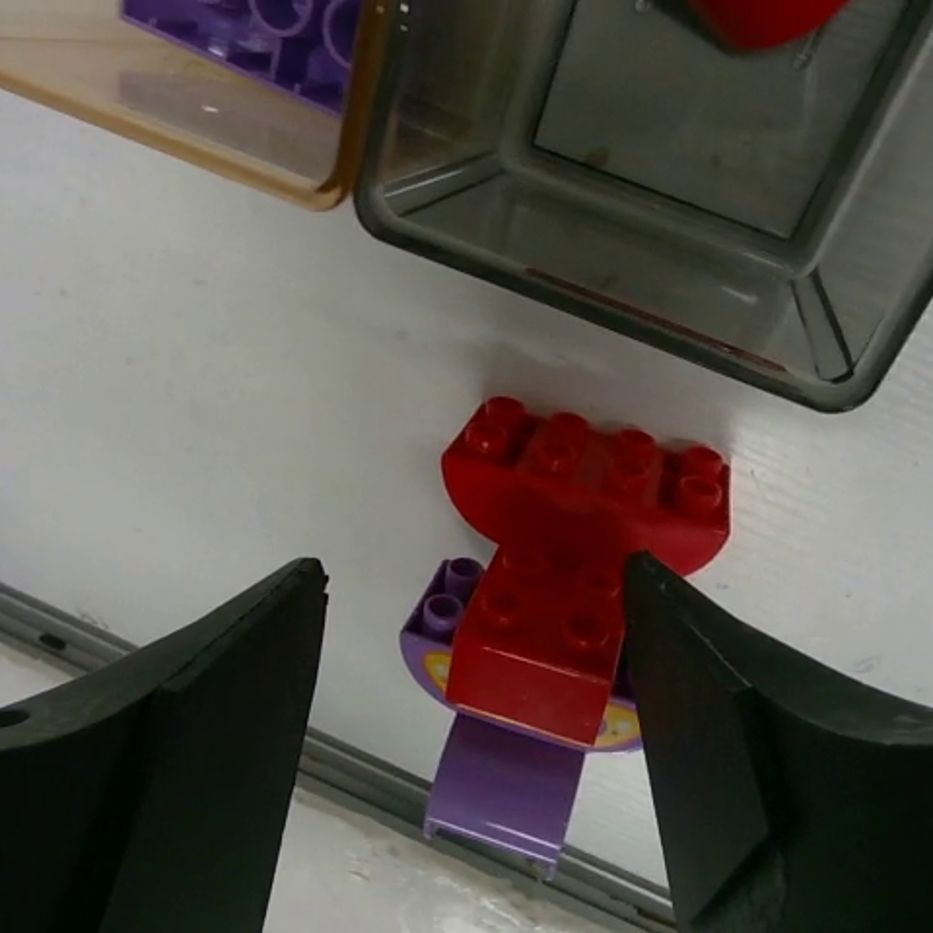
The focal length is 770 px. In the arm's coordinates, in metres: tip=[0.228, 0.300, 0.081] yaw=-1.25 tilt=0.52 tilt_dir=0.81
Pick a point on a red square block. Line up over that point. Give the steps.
Red square block: at (541, 632)
Where the gripper would land: (504, 517)
Offset right in the picture ≈ 0.014 m
Offset up in the picture ≈ -0.012 m
Picture right, in the arm's axes = (cos(yaw), sin(yaw)) = (cos(-1.25), sin(-1.25)) = (0.315, -0.949)
Picture up, in the arm's axes = (-sin(yaw), cos(yaw)) = (0.949, 0.315)
Move = offset right * picture right + offset up * picture up = 0.014 * (0.315, -0.949) + (-0.012) * (0.949, 0.315) = (-0.007, -0.017) m
Target = tip + move = (0.228, 0.300) + (-0.007, -0.017) = (0.221, 0.283) m
Length of the move = sqrt((-0.007)^2 + (-0.017)^2) = 0.018 m
Lined up before the move (within 0.02 m)? 0.018 < 0.02, so yes
